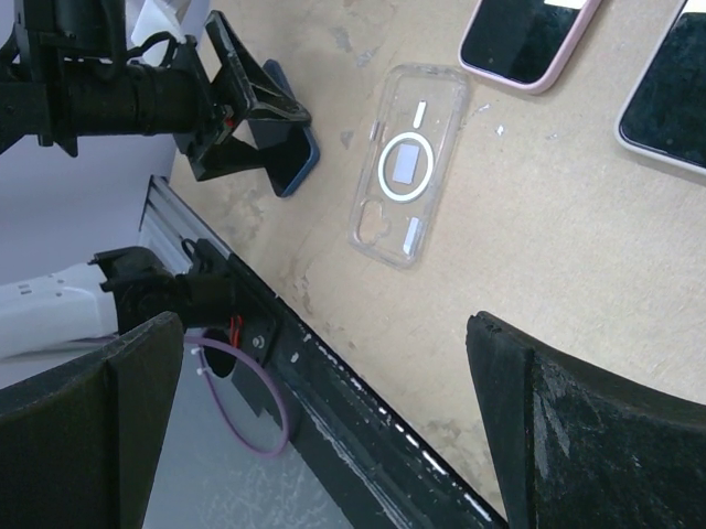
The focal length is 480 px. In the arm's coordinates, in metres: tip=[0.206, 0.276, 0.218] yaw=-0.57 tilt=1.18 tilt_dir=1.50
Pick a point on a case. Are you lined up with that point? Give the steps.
Case: at (423, 104)
Going straight down, the gripper lands at: (587, 308)
Gap right in the picture ≈ -0.112 m
Gap up in the picture ≈ 0.156 m
Picture right, in the arm's axes = (cos(yaw), sin(yaw)) = (cos(-0.57), sin(-0.57)) = (0.842, -0.540)
Picture up, in the arm's axes = (-sin(yaw), cos(yaw)) = (0.540, 0.842)
Move = gap right × picture right + gap up × picture up = -0.112 × (0.842, -0.540) + 0.156 × (0.540, 0.842) = (-0.010, 0.192) m
New position = tip + move = (0.206, 0.276) + (-0.010, 0.192) = (0.196, 0.468) m
Distance to move = √((-0.010)² + 0.192²) = 0.192 m
Lined up (within 0.02 m)? 0.192 ≥ 0.02, so no
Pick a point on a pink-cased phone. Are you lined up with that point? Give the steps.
Pink-cased phone: at (533, 88)
Going straight down, the gripper lands at: (587, 308)
Gap right in the picture ≈ -0.021 m
Gap up in the picture ≈ 0.136 m
Picture right, in the arm's axes = (cos(yaw), sin(yaw)) = (cos(-0.57), sin(-0.57)) = (0.842, -0.540)
Picture up, in the arm's axes = (-sin(yaw), cos(yaw)) = (0.540, 0.842)
Move = gap right × picture right + gap up × picture up = -0.021 × (0.842, -0.540) + 0.136 × (0.540, 0.842) = (0.056, 0.126) m
New position = tip + move = (0.206, 0.276) + (0.056, 0.126) = (0.262, 0.402) m
Distance to move = √(0.056² + 0.126²) = 0.138 m
Lined up (within 0.02 m)? 0.138 ≥ 0.02, so no
